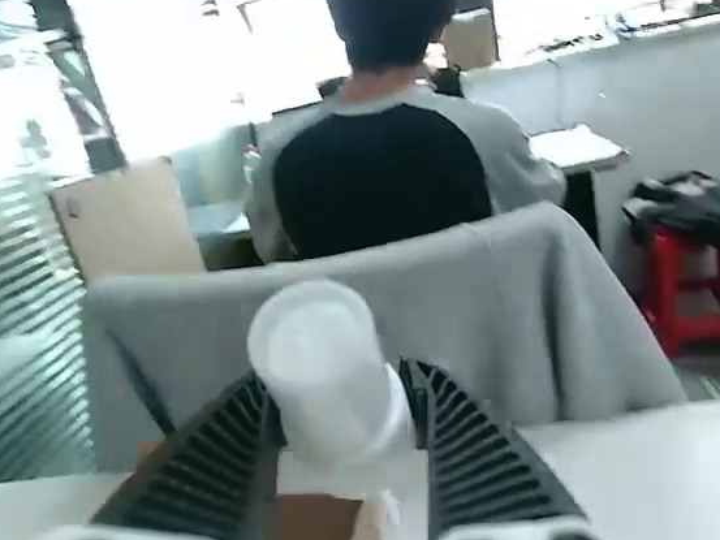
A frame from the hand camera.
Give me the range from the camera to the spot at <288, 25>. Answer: 191 centimetres.
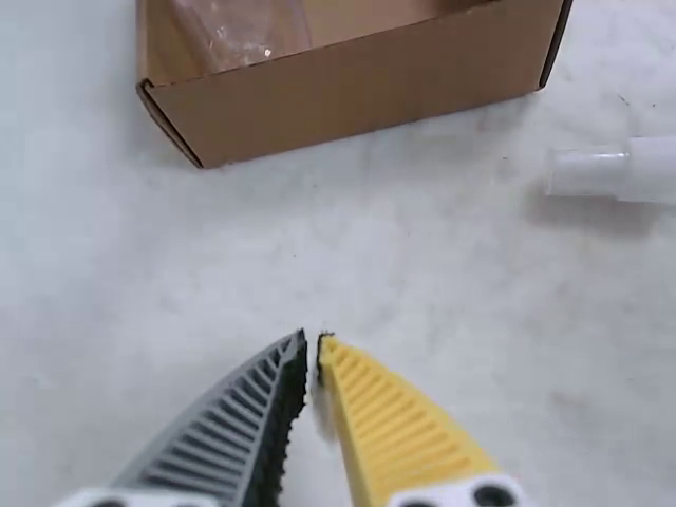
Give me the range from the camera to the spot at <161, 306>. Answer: 19 centimetres.
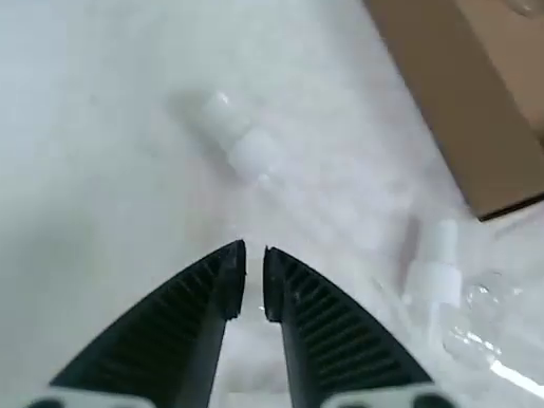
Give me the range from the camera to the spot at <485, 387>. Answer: 21 centimetres.
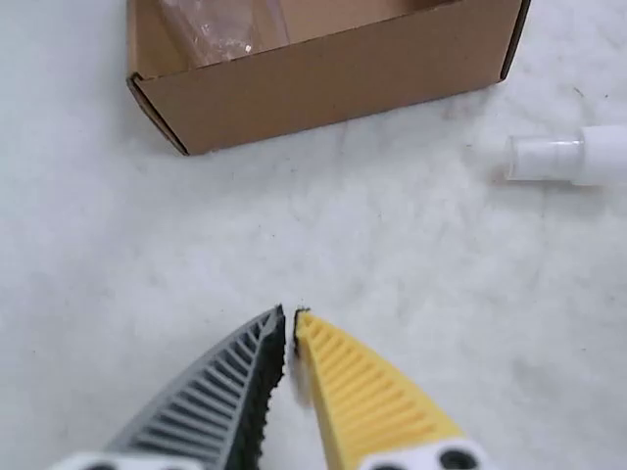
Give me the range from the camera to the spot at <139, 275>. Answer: 20 centimetres.
